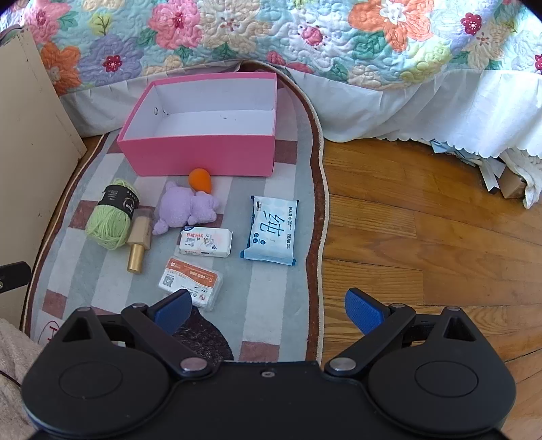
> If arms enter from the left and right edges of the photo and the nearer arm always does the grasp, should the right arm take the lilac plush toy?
No.
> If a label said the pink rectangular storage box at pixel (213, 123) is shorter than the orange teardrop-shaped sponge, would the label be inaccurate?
Yes.
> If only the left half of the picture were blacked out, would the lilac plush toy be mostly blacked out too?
Yes.
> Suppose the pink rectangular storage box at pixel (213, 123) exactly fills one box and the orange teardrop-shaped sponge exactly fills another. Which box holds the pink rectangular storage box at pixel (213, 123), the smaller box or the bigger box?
The bigger box.
